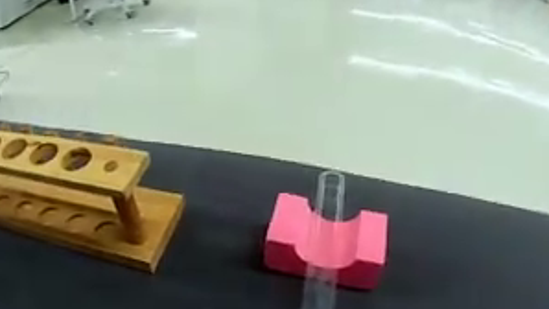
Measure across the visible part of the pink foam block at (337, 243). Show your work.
True span ≈ 7.8 cm
Endpoints: (267, 229), (385, 254)
Apparent span = √((385 − 267)² + (254 − 229)²) = 121 px
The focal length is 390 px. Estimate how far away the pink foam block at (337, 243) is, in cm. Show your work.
Distance = focal length × true span / apparent span = 390 × 7.8 / 121 = 25.1 cm
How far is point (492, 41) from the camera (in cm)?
285.5
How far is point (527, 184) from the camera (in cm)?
162.6
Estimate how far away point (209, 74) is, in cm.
205.2
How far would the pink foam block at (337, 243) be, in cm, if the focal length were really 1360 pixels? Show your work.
Distance = focal length × true span / apparent span = 1360 × 7.8 / 121 = 87.7 cm
